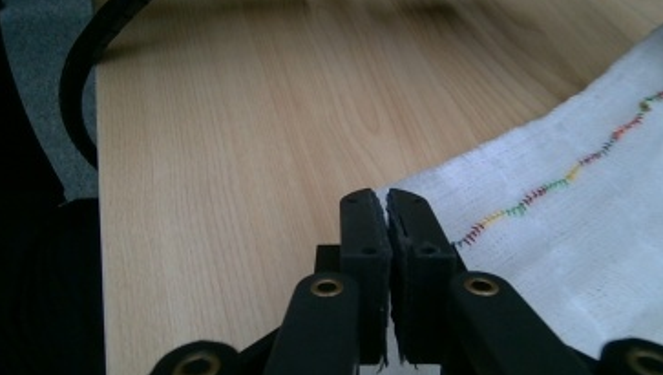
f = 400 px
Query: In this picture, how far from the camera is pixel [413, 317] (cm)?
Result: 7.7 cm
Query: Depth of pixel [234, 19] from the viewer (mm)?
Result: 240 mm
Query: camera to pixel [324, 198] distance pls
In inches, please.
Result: 7.0 in
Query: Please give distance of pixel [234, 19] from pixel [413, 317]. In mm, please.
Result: 218 mm
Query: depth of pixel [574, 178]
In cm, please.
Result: 18.3 cm
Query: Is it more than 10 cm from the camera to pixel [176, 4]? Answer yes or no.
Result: yes
